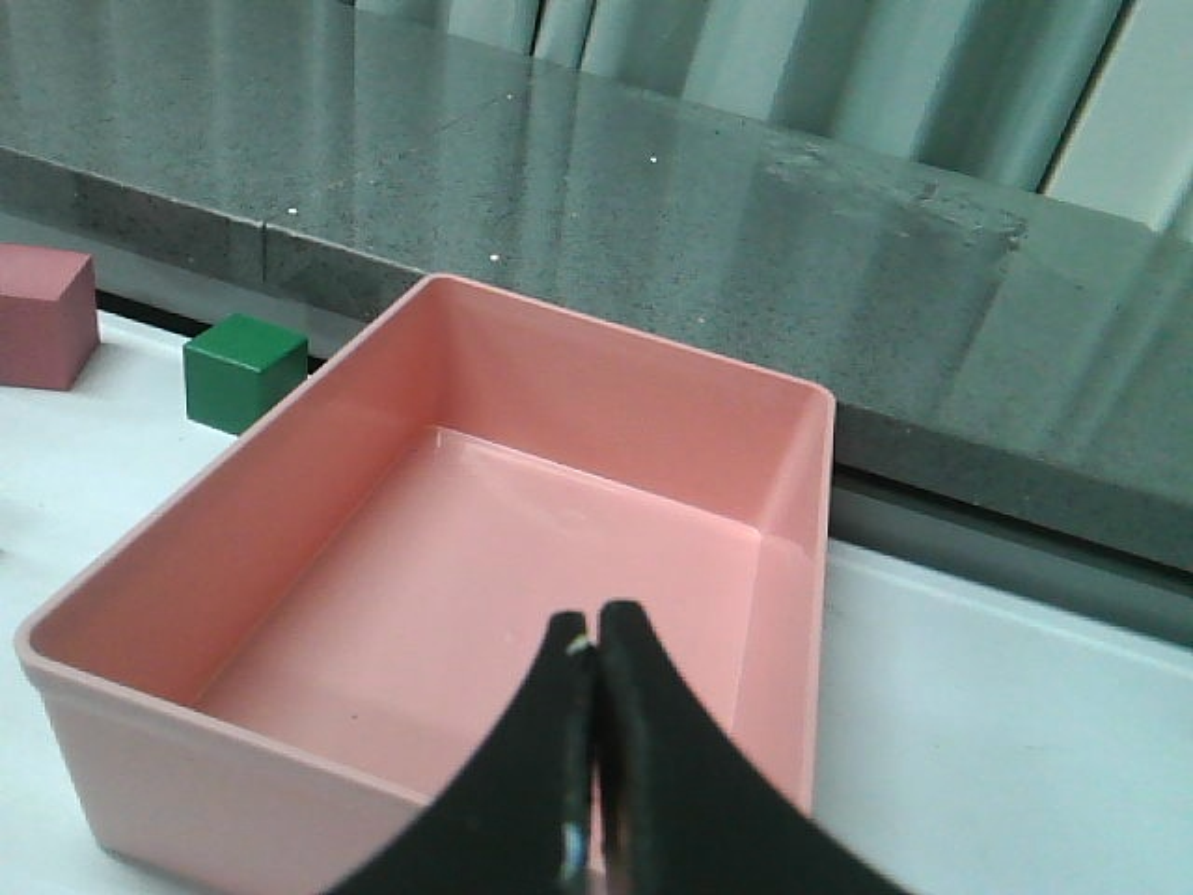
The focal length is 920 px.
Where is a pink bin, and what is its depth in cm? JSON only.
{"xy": [267, 679], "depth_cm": 38.7}
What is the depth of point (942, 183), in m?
0.979
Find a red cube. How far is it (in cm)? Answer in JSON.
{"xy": [47, 284], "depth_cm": 50.7}
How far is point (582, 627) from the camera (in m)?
0.110
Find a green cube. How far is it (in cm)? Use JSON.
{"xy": [246, 362], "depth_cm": 50.4}
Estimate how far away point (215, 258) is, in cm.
56.0
